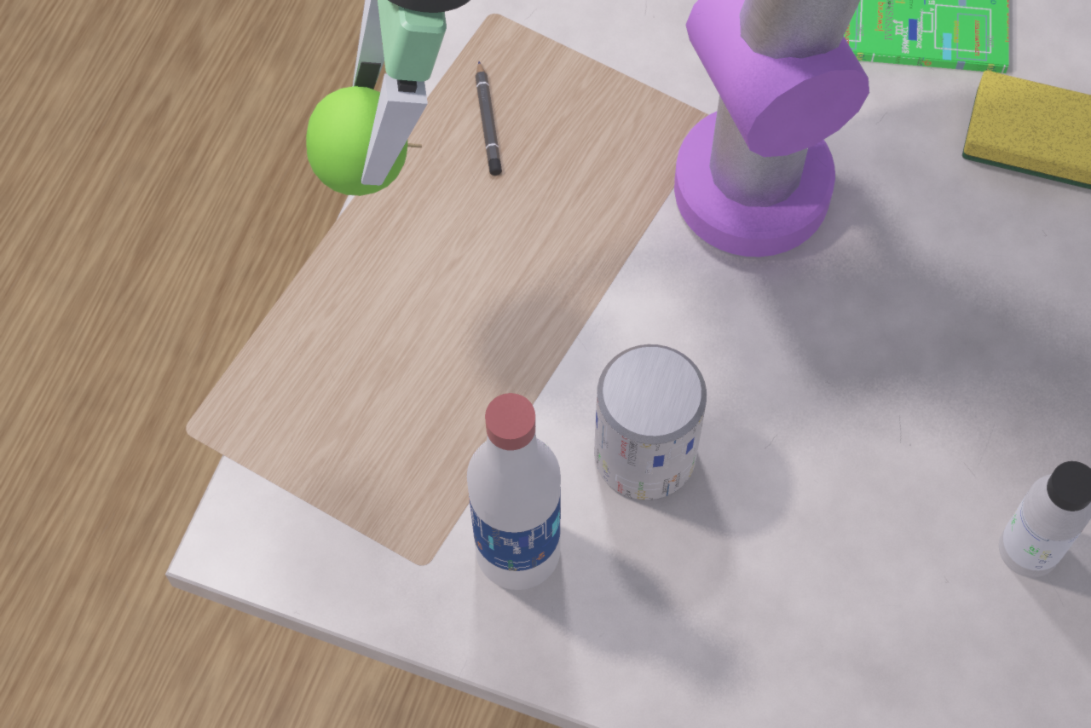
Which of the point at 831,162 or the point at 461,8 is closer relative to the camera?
the point at 831,162

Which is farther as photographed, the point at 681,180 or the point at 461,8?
the point at 461,8

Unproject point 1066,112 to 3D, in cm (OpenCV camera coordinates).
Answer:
(40.6, -19.6, 139.7)

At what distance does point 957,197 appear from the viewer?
139.4cm

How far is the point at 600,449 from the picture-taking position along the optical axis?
125.3cm

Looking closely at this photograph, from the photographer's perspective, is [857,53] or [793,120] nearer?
[793,120]

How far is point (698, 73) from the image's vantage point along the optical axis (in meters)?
1.446

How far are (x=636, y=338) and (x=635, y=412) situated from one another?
15.6cm

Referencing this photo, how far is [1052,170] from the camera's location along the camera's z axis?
4.555ft

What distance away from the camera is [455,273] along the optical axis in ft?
4.485

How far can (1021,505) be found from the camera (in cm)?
120.8

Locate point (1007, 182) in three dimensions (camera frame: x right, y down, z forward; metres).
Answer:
(0.361, -0.141, 1.400)

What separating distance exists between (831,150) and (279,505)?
51.3 cm

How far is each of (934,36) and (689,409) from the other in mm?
445

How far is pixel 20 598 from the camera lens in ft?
7.133

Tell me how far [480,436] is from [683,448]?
6.65 inches

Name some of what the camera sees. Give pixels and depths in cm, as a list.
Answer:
- bottle (515, 497): 111.8 cm

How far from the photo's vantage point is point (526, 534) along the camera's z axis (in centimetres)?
116.1
